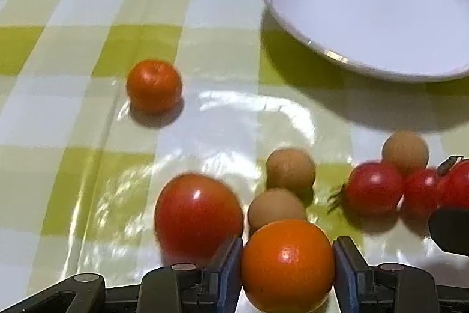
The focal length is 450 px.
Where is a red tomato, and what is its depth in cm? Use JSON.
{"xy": [197, 211], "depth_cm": 18.1}
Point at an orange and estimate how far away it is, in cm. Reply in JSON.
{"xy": [286, 259], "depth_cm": 13.2}
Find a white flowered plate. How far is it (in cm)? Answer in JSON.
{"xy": [387, 5], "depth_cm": 33.0}
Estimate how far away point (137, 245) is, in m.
0.20
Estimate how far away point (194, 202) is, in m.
0.18
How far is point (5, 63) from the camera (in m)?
0.27
